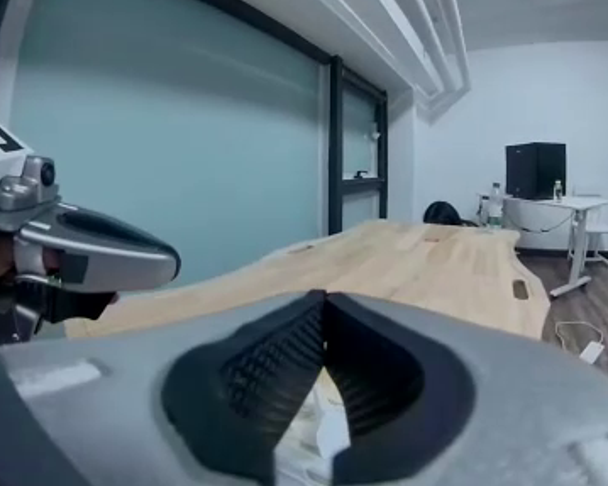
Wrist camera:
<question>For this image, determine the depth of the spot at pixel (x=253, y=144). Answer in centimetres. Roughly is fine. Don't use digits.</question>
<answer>one hundred fifteen centimetres</answer>
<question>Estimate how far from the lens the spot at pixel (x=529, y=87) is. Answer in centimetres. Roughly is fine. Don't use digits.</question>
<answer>one hundred ninety-two centimetres</answer>
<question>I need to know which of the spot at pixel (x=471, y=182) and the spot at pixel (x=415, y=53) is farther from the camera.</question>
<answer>the spot at pixel (x=471, y=182)</answer>
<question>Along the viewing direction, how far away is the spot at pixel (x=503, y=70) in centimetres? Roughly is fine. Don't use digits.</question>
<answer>two hundred three centimetres</answer>
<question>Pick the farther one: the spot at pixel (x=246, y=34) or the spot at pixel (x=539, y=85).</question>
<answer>the spot at pixel (x=539, y=85)</answer>
